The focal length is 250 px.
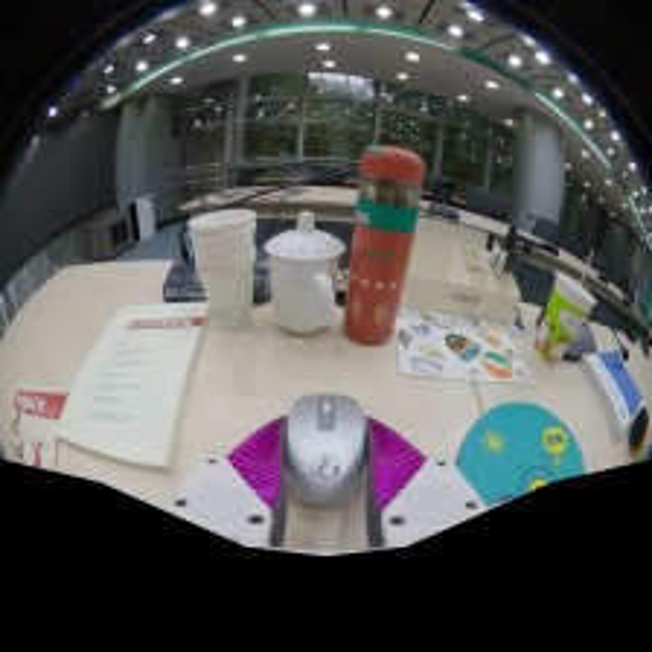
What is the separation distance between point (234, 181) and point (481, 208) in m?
4.124

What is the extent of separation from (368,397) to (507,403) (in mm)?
174

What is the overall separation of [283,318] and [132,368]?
0.198 m

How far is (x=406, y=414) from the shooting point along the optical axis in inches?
9.00

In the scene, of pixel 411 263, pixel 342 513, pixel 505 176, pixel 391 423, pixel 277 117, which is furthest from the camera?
pixel 505 176

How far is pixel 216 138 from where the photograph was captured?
3513 mm

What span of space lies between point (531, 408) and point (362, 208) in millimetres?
308

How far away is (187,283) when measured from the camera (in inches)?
14.61

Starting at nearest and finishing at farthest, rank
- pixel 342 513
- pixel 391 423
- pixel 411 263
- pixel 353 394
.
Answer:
pixel 342 513 < pixel 391 423 < pixel 353 394 < pixel 411 263

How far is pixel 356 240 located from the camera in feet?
0.842

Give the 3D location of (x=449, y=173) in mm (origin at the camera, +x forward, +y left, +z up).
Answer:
(4067, -2525, 3116)

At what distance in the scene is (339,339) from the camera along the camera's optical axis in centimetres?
32.0

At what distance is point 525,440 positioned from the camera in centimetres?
18.6

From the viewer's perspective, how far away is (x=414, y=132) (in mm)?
3642

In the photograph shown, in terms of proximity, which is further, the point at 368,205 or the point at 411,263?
the point at 411,263

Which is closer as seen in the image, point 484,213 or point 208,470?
point 208,470

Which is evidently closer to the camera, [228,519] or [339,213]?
[228,519]

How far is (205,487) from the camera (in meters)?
0.074

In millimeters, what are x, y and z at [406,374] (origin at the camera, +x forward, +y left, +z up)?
(274, -89, -55)

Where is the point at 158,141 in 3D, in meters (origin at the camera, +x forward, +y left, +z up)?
(2.868, 3.110, 3.410)

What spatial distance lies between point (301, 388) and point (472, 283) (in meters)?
0.327

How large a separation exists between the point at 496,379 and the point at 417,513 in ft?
0.903

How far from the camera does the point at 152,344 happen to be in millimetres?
264
